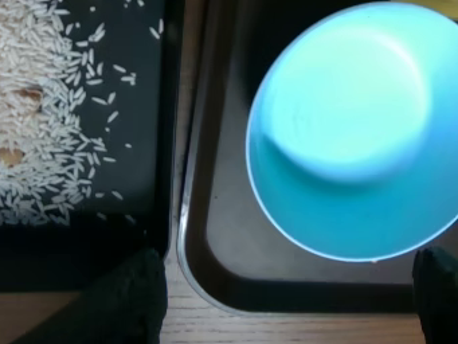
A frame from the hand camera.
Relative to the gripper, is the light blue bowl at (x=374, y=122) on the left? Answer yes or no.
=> No.
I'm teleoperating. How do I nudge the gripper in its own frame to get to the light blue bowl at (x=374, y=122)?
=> 1.9 in right, 1.4 in down and 5.6 in forward.
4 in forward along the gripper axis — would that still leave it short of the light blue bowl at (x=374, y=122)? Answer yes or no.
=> Yes.
